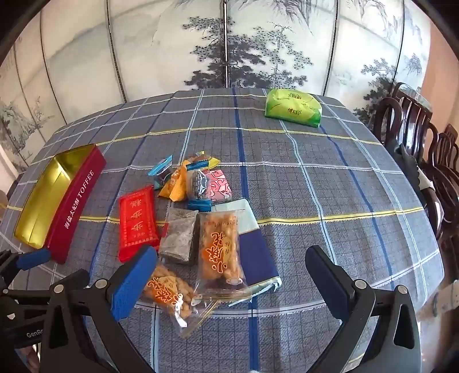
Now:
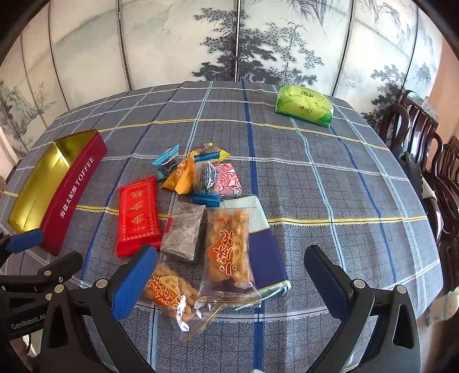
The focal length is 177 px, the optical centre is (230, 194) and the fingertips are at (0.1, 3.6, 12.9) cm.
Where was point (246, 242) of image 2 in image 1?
[235, 242]
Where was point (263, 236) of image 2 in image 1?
[253, 236]
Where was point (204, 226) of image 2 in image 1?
[197, 230]
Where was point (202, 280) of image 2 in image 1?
[197, 279]
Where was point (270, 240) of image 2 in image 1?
[260, 239]
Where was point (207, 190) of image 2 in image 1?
[199, 197]
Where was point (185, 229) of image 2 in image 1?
[180, 233]
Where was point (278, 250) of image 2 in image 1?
[268, 249]
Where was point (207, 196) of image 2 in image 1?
[200, 202]
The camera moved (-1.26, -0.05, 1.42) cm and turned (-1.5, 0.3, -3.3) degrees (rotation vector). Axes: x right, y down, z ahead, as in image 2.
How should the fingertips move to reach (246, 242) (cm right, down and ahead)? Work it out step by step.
Same point in image 1: (235, 242)
Lens distortion: small
Corrected for the turn = (235, 242) rotated by (1.5, -0.3, 3.3) degrees = (231, 237)
Parallax in x = 231 - 246 = -15 px
Pixels from centre = 231 - 230 = 1 px
Depth = (focal length × move right - pixels from centre × move ahead) / parallax = (177 × (-1.26) - 1 × 1.42) / (-15) = (-223.02 - 1.42) / (-15) = -224.44 / (-15) = 15.0 cm
Right of the camera = (x - centre x) × depth / focal length = (246 - 230) × 15.0 / 177 = 1.4 cm
Down from the camera = (y - centre y) × depth / focal length = (242 - 194) × 15.0 / 177 = 4.1 cm
From the fingertips = (right, down, depth) - fingertips = (1.4, 4.1, 15.0) - (0.1, 3.6, 12.9) = (1.3, 0.5, 2.1) cm
Is that point where the fingertips would close? no
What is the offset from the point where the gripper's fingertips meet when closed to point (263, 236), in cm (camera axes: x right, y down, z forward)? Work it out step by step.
Same point in image 1: (253, 236)
Lens distortion: too large to triangulate
Depth by eye ≈ 17.6 cm
Right of the camera ≈ 3.4 cm
Down from the camera ≈ 4.3 cm
From the fingertips = (right, down, depth) - fingertips = (3.4, 4.3, 17.6) - (0.1, 3.6, 12.9) = (3.3, 0.7, 4.7) cm
Is that point where the fingertips would close? no
